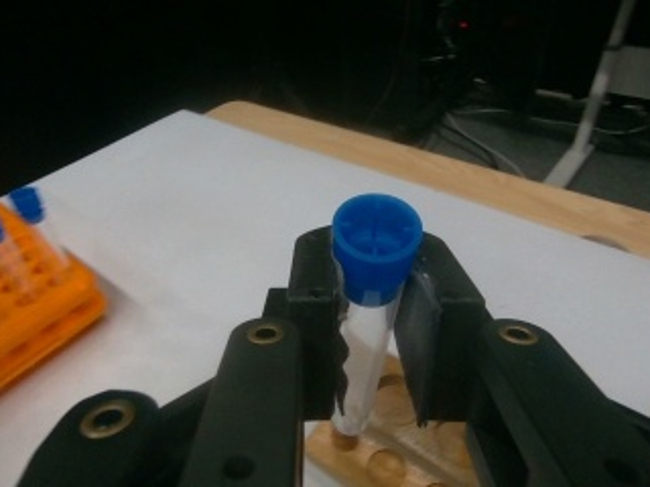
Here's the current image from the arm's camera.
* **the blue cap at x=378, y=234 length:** 21 mm.
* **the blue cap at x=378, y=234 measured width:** 14 mm.
